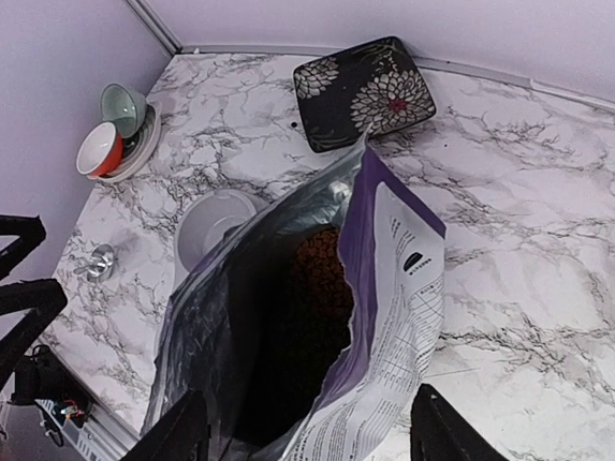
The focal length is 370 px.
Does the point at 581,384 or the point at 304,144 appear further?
the point at 304,144

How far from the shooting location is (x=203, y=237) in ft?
1.772

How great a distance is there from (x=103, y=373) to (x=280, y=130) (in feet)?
1.666

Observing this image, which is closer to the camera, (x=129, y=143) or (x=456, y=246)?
(x=456, y=246)

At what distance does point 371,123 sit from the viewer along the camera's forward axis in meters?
0.521

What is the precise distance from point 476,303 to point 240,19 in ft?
2.156

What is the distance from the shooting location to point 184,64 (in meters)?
0.751

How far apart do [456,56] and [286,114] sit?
0.990 feet

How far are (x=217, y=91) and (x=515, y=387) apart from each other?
27.19 inches

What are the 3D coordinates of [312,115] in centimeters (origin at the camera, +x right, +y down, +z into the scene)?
(0.8, -17.8, 55.4)

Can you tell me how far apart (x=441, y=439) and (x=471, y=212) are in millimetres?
406

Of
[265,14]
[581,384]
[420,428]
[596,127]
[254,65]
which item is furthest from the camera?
[254,65]

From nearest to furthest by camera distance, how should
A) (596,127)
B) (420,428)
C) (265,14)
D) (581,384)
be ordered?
(420,428) < (581,384) < (596,127) < (265,14)

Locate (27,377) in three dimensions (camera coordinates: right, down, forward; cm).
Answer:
(-45.1, 24.2, 44.7)

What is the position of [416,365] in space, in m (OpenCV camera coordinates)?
(0.100, 0.123, 0.313)

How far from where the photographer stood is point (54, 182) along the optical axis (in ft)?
2.137

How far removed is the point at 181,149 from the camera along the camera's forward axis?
2.116 feet

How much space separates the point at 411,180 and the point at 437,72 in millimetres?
203

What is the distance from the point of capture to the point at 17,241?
6.58 inches

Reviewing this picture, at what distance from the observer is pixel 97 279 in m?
0.590

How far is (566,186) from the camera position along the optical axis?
0.404 metres

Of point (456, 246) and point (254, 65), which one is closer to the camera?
point (456, 246)

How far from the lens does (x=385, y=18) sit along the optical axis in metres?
0.520
